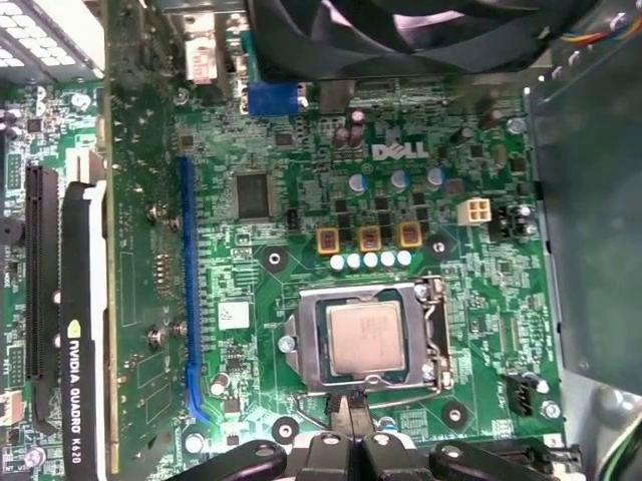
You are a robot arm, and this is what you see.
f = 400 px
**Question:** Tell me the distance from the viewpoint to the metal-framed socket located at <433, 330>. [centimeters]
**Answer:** Somewhere near 17.9 cm.

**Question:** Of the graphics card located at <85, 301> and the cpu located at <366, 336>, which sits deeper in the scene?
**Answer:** The cpu, I'd say.

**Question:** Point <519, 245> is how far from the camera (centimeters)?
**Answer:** Estimated at 18.6 cm.

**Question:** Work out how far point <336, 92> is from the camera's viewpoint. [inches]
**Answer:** 6.8 in.

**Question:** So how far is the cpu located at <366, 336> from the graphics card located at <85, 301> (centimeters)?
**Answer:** About 11.0 cm apart.

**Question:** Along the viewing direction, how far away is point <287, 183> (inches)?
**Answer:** Roughly 7.2 in from the viewpoint.

